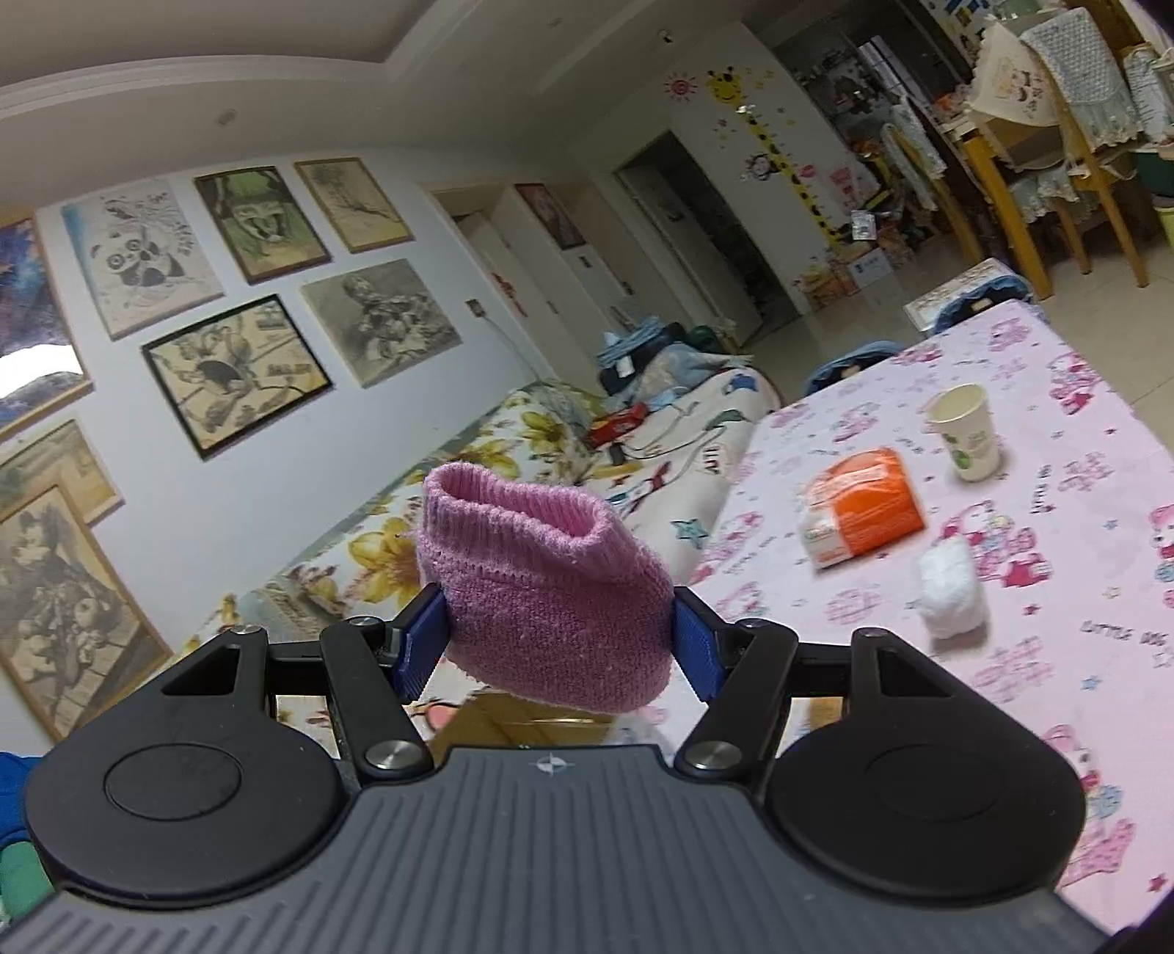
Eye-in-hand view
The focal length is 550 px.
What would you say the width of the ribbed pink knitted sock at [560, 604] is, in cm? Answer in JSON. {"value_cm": 5.5}
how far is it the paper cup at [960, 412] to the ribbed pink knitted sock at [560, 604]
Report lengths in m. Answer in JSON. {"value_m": 0.398}
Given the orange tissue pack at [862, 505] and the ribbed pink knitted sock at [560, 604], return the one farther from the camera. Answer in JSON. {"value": "orange tissue pack"}
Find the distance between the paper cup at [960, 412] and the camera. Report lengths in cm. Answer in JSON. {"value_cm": 34.1}
